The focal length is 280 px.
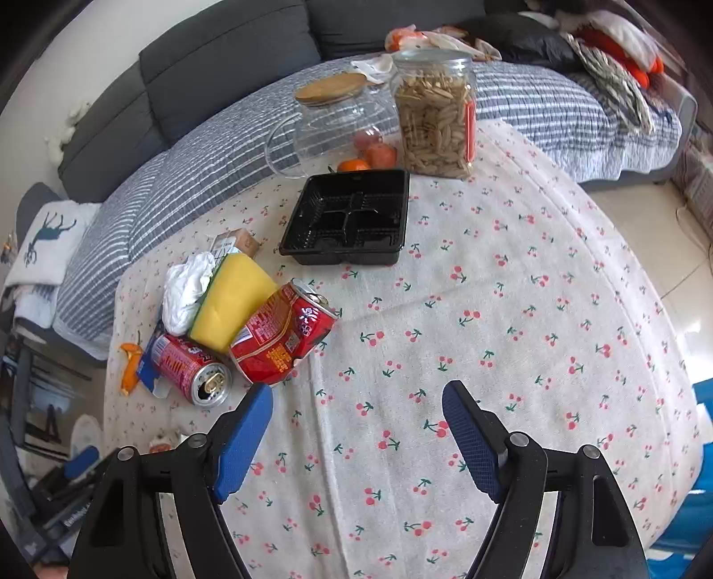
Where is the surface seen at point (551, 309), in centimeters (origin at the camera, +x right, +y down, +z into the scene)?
(16.1, -0.4, 19.0)

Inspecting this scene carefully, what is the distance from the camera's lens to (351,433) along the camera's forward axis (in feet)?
0.628

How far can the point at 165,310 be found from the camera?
8.82 inches

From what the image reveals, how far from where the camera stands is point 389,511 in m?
0.157

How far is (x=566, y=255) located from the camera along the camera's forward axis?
8.12 inches

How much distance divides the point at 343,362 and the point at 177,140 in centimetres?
91.9

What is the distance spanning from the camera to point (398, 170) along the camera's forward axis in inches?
10.14

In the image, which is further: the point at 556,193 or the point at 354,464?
the point at 556,193

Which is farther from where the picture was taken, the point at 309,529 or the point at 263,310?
the point at 263,310

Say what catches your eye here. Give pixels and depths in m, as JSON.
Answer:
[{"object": "yellow-green sponge", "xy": [232, 307], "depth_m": 0.218}, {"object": "wooden lid", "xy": [330, 87], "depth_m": 0.220}, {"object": "crushed red can", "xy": [281, 339], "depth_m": 0.209}, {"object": "black plastic tray", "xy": [348, 218], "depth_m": 0.251}]

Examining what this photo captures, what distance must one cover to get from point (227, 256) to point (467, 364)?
223mm

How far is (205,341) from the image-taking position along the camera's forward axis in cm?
20.4

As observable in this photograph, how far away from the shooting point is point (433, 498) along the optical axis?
0.154m

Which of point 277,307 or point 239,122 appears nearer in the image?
point 277,307

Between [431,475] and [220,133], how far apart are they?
678 millimetres

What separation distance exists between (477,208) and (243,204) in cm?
31.8

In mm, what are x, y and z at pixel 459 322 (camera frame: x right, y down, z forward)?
(80, 7, 208)

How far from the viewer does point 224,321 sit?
0.212 metres
